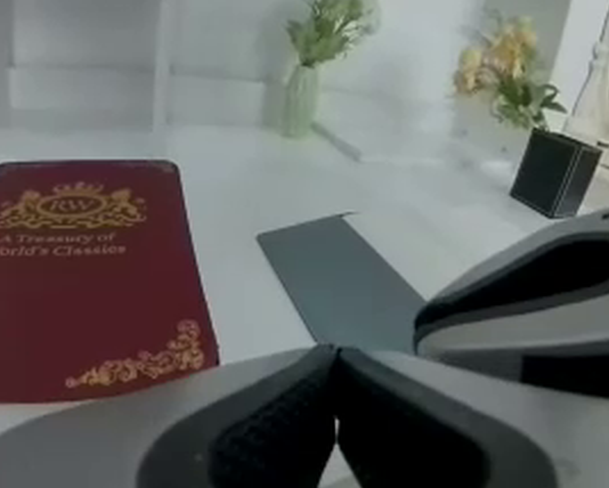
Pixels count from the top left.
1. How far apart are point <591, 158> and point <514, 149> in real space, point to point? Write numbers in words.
ten inches
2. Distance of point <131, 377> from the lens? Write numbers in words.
five inches
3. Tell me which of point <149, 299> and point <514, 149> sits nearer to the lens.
point <149, 299>
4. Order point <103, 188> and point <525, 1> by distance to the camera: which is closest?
point <103, 188>
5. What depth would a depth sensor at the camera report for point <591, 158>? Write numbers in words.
sixteen inches
